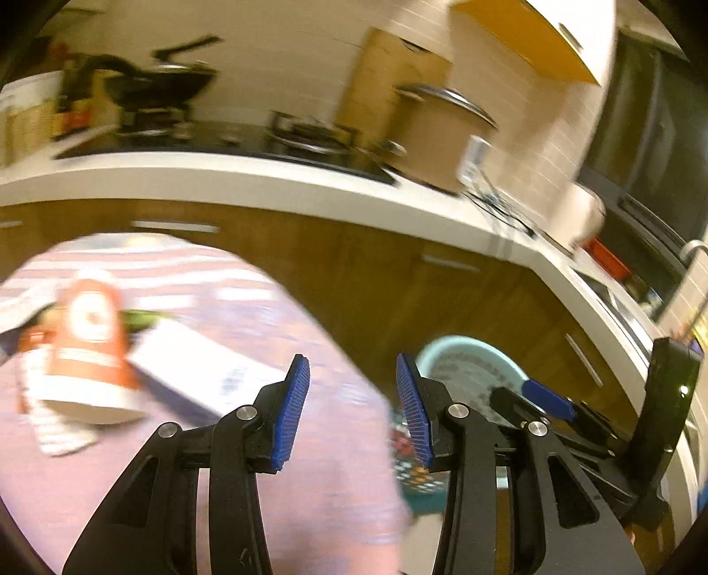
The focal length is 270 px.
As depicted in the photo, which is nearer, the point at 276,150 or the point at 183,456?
the point at 183,456

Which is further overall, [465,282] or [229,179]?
[465,282]

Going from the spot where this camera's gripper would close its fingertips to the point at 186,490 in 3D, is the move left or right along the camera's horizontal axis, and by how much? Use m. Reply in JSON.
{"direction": "left", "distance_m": 0.046}

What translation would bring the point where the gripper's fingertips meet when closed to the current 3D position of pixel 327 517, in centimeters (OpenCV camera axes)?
(-2.0, 13.6, 2.4)

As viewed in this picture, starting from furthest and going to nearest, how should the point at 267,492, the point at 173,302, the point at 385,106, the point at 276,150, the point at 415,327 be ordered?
the point at 385,106
the point at 415,327
the point at 276,150
the point at 173,302
the point at 267,492

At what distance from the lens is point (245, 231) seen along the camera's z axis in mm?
385

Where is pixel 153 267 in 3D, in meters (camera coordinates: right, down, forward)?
(-0.253, -0.033, 0.274)

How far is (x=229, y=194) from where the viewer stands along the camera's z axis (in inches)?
13.00

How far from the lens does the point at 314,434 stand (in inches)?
8.24

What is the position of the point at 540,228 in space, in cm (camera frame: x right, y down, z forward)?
(68.1, -23.7, 80.3)

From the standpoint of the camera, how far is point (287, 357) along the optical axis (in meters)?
0.260

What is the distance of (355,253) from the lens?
18.11 inches

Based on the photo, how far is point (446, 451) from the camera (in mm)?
64

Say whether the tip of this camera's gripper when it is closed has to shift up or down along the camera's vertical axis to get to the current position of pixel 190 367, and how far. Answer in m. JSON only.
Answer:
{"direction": "down", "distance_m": 0.022}

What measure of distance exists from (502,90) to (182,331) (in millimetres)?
1281

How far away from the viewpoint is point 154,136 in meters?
0.374

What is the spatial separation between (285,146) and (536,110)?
1097 millimetres

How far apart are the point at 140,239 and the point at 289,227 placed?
0.234 m

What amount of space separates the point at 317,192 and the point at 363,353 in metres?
0.420

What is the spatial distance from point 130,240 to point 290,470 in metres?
0.366

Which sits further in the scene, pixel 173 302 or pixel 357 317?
pixel 357 317

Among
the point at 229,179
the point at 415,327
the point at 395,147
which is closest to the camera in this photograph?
the point at 229,179

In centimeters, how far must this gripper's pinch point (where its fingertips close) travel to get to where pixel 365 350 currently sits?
53.0

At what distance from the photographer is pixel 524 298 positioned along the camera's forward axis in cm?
59.7

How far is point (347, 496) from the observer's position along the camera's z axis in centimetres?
17.3

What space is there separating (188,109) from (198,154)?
0.289 m

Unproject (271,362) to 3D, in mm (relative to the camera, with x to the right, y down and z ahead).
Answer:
(-79, 66, 248)
